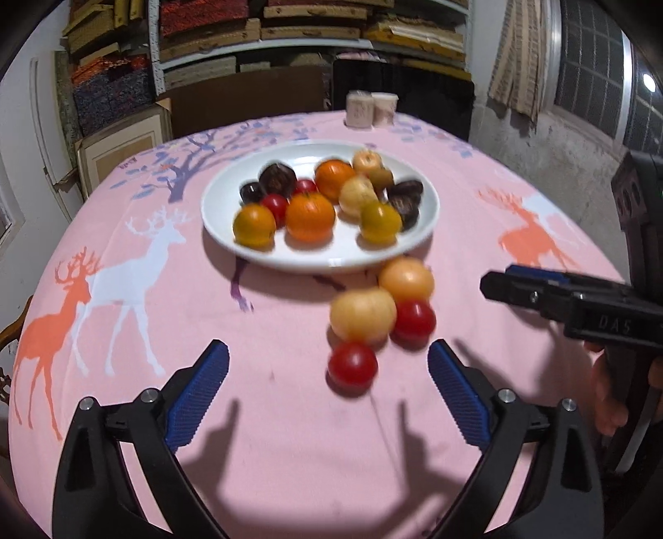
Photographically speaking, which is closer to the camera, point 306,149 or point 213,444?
point 213,444

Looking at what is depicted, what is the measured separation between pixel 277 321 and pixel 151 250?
0.175m

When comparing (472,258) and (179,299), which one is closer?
(179,299)

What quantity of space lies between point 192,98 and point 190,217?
118.5cm

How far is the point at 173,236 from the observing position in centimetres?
24.9

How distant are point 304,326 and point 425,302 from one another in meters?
0.088

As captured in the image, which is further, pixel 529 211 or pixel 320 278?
pixel 529 211

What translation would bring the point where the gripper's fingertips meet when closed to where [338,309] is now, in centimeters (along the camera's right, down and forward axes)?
(0.7, -1.2, 2.6)

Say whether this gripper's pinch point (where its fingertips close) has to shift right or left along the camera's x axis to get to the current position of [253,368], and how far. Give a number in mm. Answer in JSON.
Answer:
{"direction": "left", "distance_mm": 49}

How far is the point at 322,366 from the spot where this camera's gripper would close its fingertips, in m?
0.040

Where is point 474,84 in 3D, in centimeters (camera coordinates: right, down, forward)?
(98.7, -126.9, 114.9)

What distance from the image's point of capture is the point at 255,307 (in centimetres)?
19.0

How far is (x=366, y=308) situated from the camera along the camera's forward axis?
0.150 meters

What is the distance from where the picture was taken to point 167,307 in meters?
0.184

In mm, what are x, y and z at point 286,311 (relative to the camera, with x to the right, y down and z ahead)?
(-31, 29, 189)

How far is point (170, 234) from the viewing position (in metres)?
0.252

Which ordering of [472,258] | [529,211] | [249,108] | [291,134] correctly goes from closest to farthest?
[472,258], [529,211], [291,134], [249,108]

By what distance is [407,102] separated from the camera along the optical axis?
119.1 centimetres

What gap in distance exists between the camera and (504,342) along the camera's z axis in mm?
167

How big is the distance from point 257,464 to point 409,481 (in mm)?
88

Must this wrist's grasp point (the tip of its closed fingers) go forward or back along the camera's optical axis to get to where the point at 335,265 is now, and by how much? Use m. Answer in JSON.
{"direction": "forward", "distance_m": 0.047}

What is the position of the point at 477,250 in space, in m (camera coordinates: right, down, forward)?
(0.163, -0.024, 0.243)

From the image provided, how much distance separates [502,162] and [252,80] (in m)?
1.597

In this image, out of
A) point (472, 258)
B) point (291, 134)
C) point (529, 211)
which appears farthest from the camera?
point (291, 134)

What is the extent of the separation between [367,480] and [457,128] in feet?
6.226

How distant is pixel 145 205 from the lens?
0.296m

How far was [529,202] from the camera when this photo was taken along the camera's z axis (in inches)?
12.89
